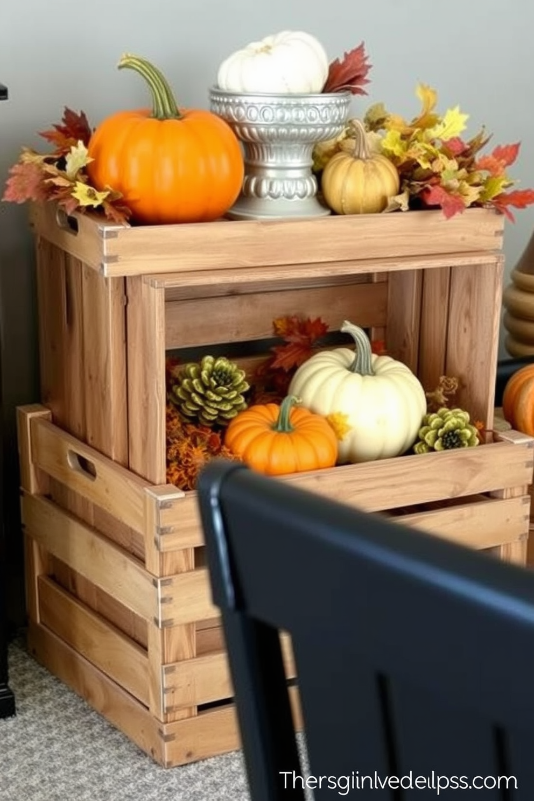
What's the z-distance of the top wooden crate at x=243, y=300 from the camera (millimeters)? 2479 millimeters.
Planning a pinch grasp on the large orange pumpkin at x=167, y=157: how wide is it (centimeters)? 16.5 centimeters.
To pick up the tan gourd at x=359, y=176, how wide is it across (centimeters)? 8.9 centimeters.
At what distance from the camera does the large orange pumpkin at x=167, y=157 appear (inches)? 85.6 inches.
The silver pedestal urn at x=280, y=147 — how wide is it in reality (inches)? 5.9 inches.
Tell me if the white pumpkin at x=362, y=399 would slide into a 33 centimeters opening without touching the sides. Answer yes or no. Yes.
